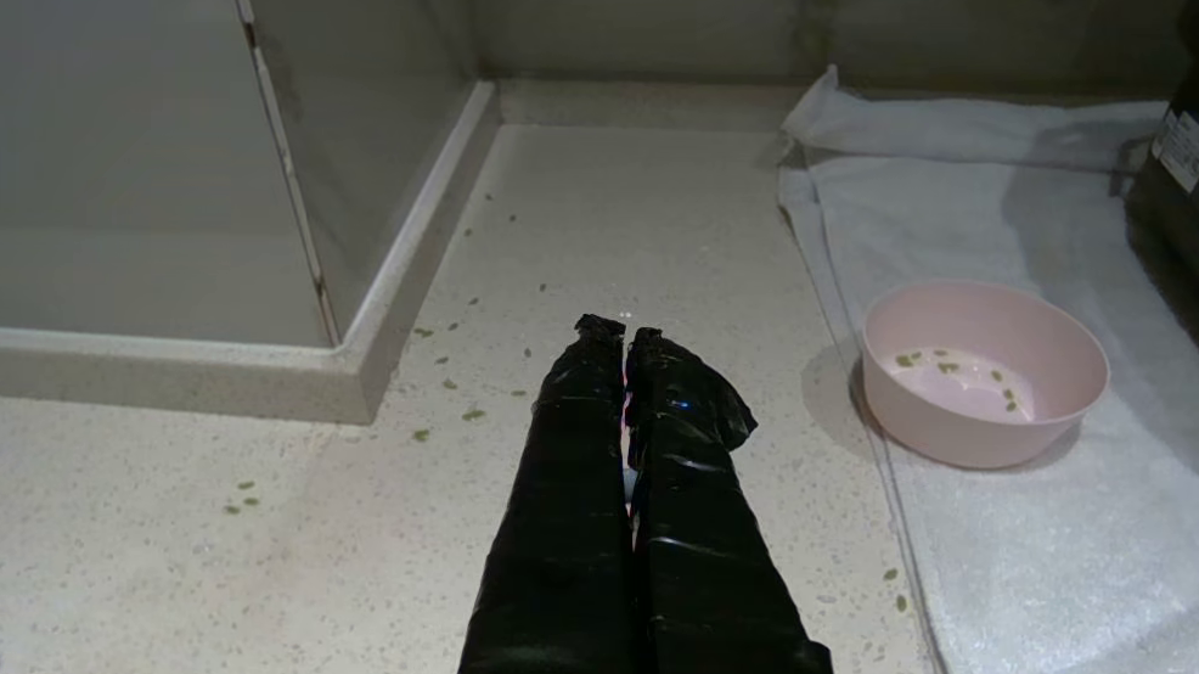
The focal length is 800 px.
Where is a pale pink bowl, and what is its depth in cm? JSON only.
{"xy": [985, 365], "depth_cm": 46.7}
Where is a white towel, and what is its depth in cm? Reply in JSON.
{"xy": [1115, 560], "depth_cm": 37.0}
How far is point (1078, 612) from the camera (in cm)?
35.2
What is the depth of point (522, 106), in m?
0.749
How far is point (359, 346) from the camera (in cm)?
44.7
